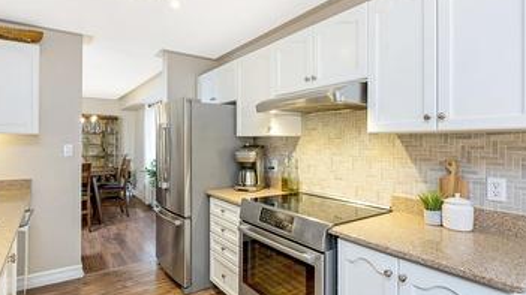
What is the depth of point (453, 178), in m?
1.538
